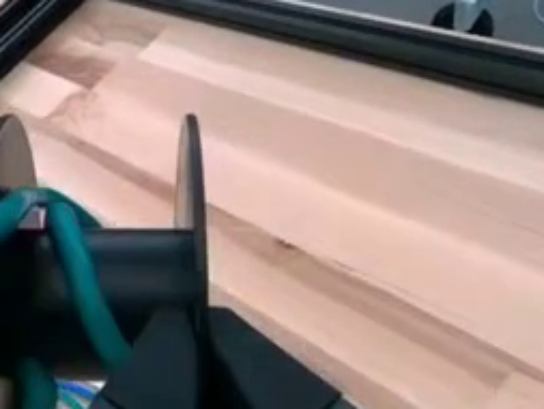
closer to camera (pixel (284, 13) vs pixel (209, 209)): Pixel (209, 209).
closer to camera (pixel (413, 272) vs pixel (418, 31)): Pixel (413, 272).
closer to camera (pixel (291, 13) vs pixel (394, 336)): Pixel (394, 336).
camera depth of pixel (471, 354): 340 mm.
